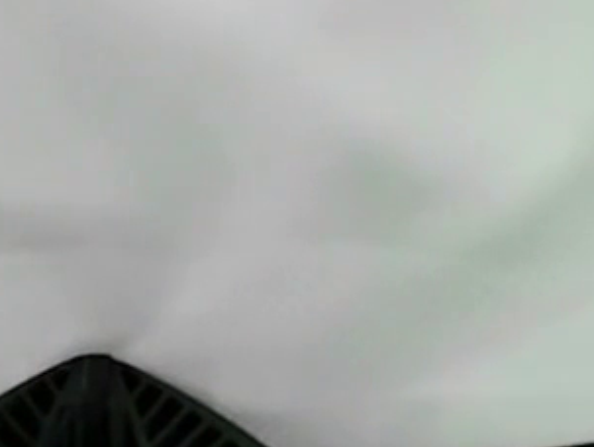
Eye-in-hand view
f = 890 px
### Distance between pixel column 520, row 40 and the white cloth near column 212, row 97 please
Roughly is fine.
43mm

### how far between pixel column 465, row 14 and pixel column 416, row 132
Roughly is fine.
17mm

### How far is pixel column 416, row 132 from me, looking through this camera? Roughly is fine.
127mm

### Roughly how far is pixel column 471, row 248 from pixel column 528, row 210 in the actual scene? Roughly is fine.
10mm

### Of pixel column 528, row 210 and the white cloth near column 212, row 97, is the latter farther from the camera?
no

### I'd like the distance from the camera to pixel column 520, row 40. Roughly is fine.
127mm

